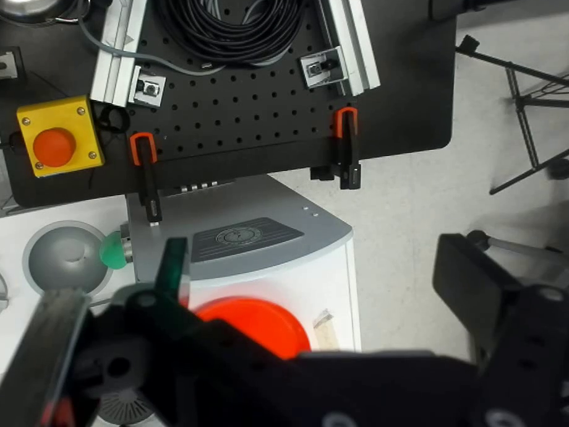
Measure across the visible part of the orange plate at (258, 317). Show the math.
True size ≈ 12.6 cm
Opposite edges: (215, 300), (309, 346)
Apparent size = √((309 - 215)² + (346 - 300)²) = 105 px
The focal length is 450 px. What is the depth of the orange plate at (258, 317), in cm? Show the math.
Distance from the camera = focal length · true size / apparent size = 450 · 12.6 / 105 = 54.0 cm
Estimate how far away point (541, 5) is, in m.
1.44
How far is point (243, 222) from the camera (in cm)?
59.3
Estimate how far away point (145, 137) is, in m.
0.54
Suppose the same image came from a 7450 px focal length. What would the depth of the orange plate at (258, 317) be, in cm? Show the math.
Distance from the camera = focal length · true size / apparent size = 7450 · 12.6 / 105 = 894.0 cm
